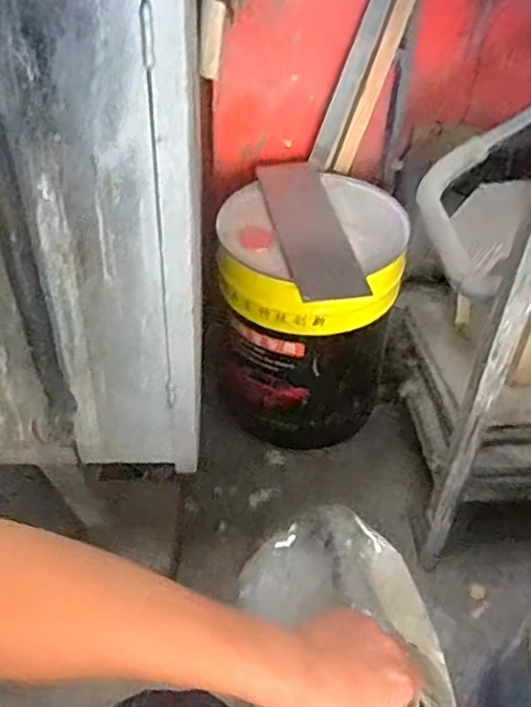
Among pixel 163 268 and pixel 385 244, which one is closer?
pixel 163 268

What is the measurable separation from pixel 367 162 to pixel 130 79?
61.4 centimetres

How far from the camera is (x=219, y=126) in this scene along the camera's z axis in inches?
42.81

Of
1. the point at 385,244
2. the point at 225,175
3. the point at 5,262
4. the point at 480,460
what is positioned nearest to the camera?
the point at 5,262

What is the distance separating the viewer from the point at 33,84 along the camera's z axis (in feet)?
1.80

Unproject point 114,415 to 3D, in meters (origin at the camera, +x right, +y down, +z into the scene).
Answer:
(-0.175, 0.073, 0.777)

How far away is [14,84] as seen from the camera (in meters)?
0.55

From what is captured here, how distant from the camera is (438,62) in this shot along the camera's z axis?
1.17m

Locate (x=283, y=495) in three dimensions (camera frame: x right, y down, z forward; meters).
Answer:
(0.028, 0.225, 1.053)

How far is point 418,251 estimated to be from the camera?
1271mm

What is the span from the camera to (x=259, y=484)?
1066 millimetres

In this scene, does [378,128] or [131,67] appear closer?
[131,67]

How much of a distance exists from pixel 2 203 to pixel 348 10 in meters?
0.63

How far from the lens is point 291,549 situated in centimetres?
62.4

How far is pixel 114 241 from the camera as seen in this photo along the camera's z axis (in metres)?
0.64

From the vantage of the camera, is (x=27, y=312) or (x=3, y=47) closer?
(x=3, y=47)

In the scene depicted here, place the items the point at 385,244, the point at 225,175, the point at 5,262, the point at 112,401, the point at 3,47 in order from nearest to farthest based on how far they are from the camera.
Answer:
the point at 3,47 → the point at 5,262 → the point at 112,401 → the point at 385,244 → the point at 225,175

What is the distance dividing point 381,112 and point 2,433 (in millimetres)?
697

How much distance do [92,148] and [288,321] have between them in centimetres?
40.5

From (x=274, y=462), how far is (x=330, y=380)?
176 millimetres

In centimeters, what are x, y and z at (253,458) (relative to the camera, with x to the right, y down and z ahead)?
(-2.0, 17.4, 109.6)

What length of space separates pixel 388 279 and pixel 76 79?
1.674 ft

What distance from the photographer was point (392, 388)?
45.31 inches
